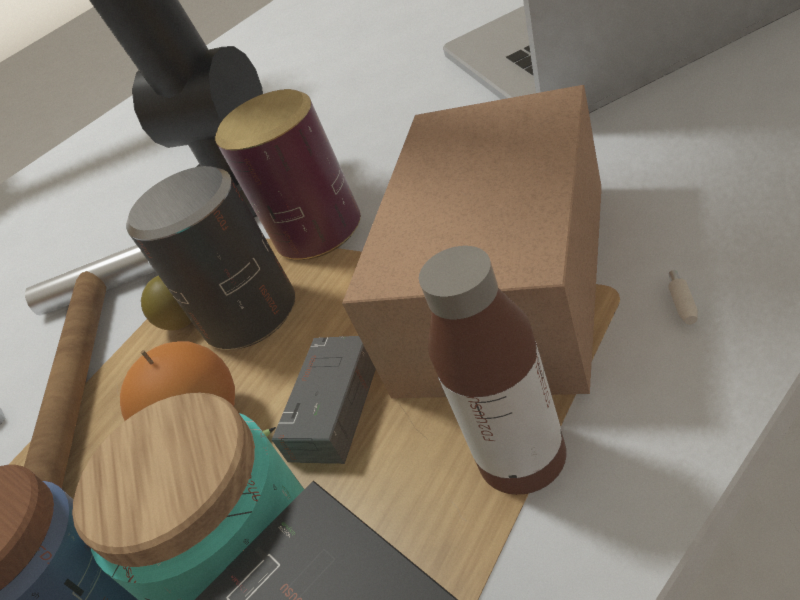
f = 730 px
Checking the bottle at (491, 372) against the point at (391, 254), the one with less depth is the bottle at (491, 372).
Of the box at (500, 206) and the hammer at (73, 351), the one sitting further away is the hammer.
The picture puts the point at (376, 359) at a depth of 41.1 cm.
